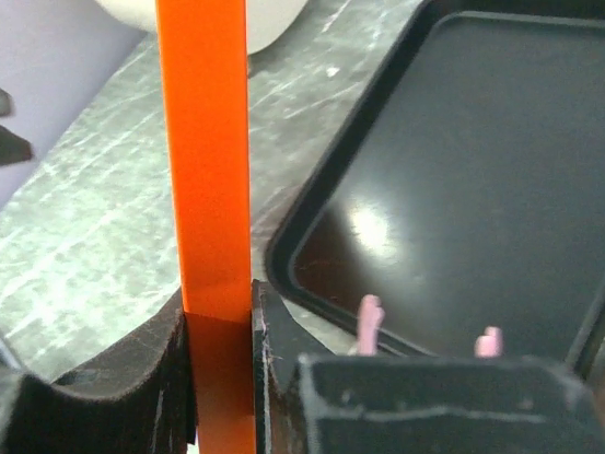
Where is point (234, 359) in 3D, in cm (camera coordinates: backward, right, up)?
(-11.2, -1.6, -3.2)

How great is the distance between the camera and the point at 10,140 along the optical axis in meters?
0.288

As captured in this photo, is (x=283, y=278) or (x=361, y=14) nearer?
(x=283, y=278)

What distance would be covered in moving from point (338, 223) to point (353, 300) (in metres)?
0.071

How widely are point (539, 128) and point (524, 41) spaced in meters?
0.096

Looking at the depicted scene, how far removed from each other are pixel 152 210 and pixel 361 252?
9.30 inches

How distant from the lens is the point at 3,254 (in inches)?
21.75

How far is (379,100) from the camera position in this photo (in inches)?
17.92

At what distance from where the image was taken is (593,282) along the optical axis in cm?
33.0

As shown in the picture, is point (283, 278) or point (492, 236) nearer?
point (492, 236)

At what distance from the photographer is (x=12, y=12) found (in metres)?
0.537

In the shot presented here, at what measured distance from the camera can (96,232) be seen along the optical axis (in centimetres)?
51.3

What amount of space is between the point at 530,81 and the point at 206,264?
400 millimetres

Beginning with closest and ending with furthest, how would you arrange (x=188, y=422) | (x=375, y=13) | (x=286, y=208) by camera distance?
(x=188, y=422) < (x=286, y=208) < (x=375, y=13)

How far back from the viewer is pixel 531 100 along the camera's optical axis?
410mm

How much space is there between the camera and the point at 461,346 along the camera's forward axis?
338 millimetres

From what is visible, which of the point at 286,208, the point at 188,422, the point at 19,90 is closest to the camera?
the point at 188,422

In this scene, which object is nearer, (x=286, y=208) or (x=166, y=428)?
(x=166, y=428)

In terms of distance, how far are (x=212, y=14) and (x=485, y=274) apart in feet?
1.043

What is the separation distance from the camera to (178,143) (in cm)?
9.1

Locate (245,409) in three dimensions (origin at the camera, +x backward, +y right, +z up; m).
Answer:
(-0.117, -0.014, -0.045)

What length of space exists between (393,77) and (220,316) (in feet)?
1.319

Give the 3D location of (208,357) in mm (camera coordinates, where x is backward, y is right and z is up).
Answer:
(-111, -23, -31)
